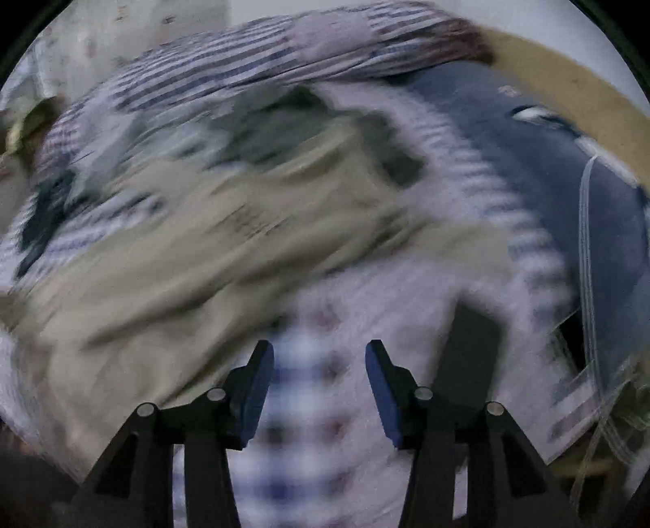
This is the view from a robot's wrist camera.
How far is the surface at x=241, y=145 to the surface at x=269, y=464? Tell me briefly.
Straight line: 383 millimetres.
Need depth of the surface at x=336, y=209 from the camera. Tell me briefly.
Somewhere near 257 millimetres.
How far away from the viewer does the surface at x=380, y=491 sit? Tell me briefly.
135 millimetres from the camera.
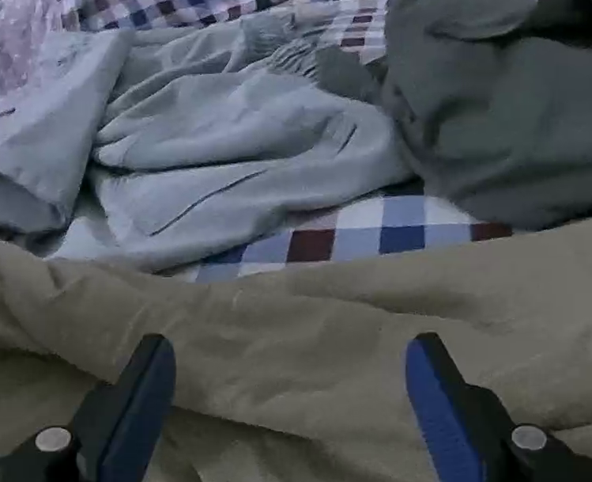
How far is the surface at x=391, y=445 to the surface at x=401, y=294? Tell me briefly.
Straight line: 75 millimetres.
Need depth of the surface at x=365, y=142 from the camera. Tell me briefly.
Somewhere near 287 millimetres.
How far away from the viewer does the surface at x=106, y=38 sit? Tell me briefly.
468 millimetres from the camera.
